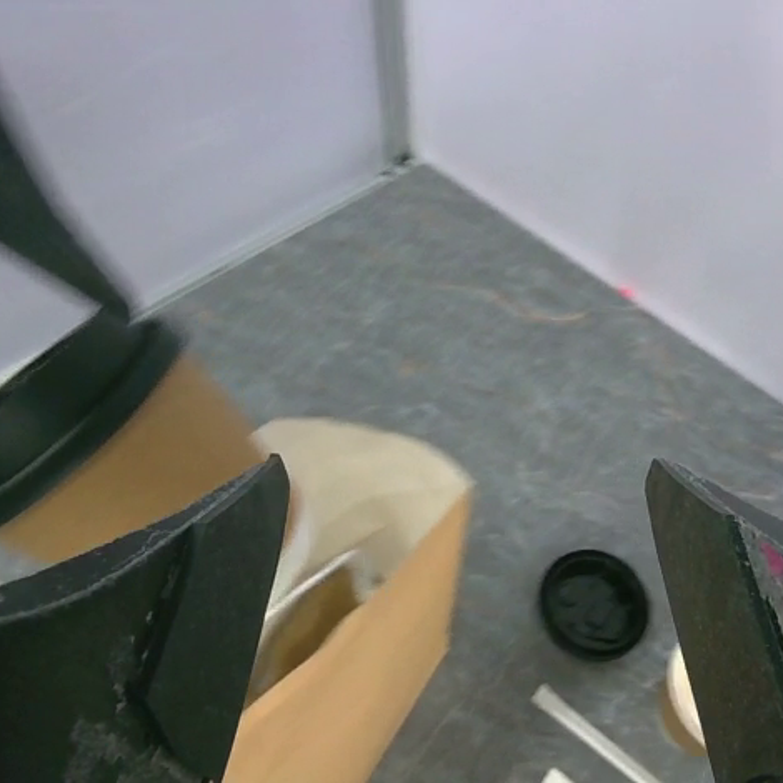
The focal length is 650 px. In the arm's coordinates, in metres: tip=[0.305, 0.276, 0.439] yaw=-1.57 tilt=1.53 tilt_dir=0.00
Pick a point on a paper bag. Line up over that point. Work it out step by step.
Paper bag: pixel (380, 490)
Where the gripper would land: (450, 762)
Gap right in the picture ≈ -0.039 m
Gap up in the picture ≈ 0.084 m
Picture right, in the arm's axes = (cos(yaw), sin(yaw)) = (cos(-1.57), sin(-1.57)) = (0.001, -1.000)
Picture up, in the arm's axes = (-sin(yaw), cos(yaw)) = (1.000, 0.001)
Move = gap right × picture right + gap up × picture up = -0.039 × (0.001, -1.000) + 0.084 × (1.000, 0.001) = (0.084, 0.039) m
Target = tip + move = (0.305, 0.276) + (0.084, 0.039) = (0.389, 0.315) m
Distance to move = √(0.084² + 0.039²) = 0.093 m
Lined up before moving (within 0.02 m)? 0.093 ≥ 0.02, so no
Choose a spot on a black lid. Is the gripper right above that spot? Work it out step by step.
Black lid: pixel (595, 600)
Where the gripper would land: (450, 762)
Gap right in the picture ≈ 0.120 m
Gap up in the picture ≈ 0.118 m
Picture right, in the arm's axes = (cos(yaw), sin(yaw)) = (cos(-1.57), sin(-1.57)) = (0.001, -1.000)
Picture up, in the arm's axes = (-sin(yaw), cos(yaw)) = (1.000, 0.001)
Move = gap right × picture right + gap up × picture up = 0.120 × (0.001, -1.000) + 0.118 × (1.000, 0.001) = (0.118, -0.120) m
Target = tip + move = (0.305, 0.276) + (0.118, -0.120) = (0.423, 0.156) m
Distance to move = √(0.118² + (-0.120)²) = 0.168 m
Lined up (within 0.02 m)? 0.168 ≥ 0.02, so no
